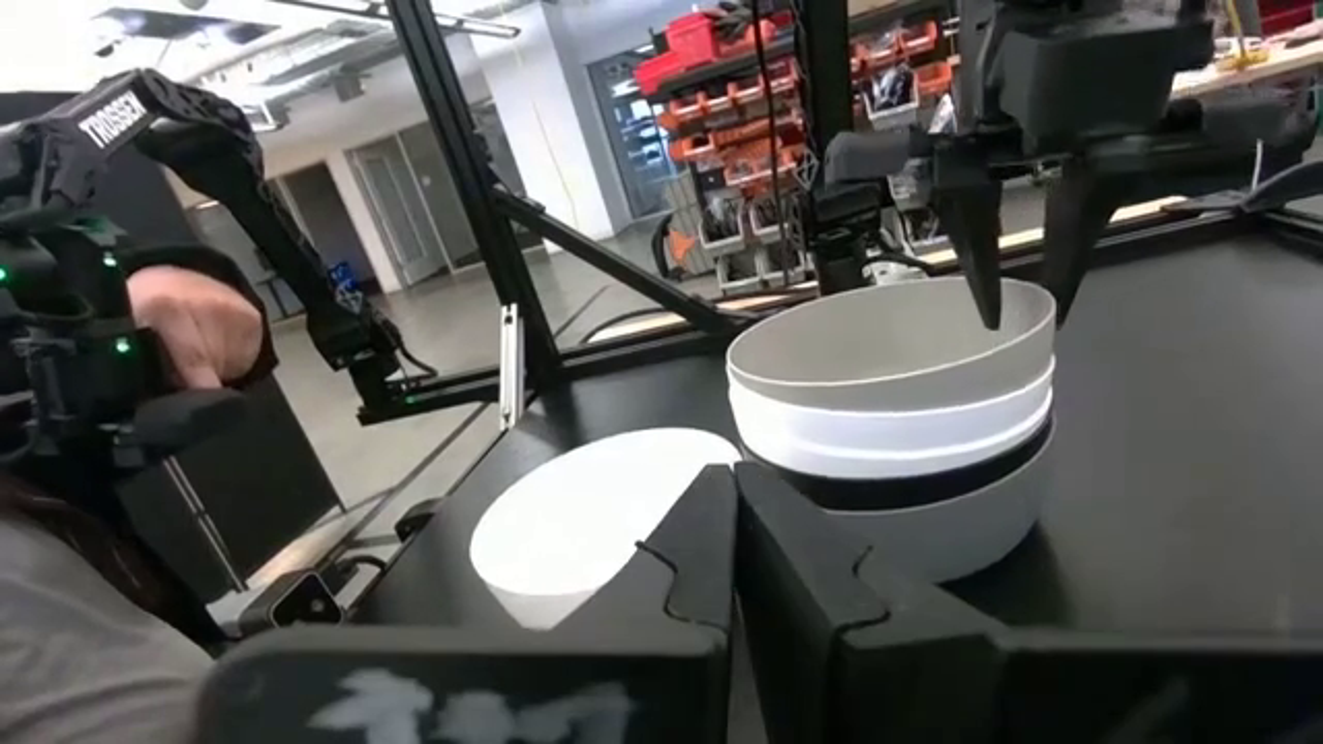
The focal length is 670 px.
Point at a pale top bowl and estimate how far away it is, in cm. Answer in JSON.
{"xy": [889, 342], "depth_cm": 41.9}
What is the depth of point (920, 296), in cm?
40.5
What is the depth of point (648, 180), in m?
5.216
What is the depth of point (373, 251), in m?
5.001
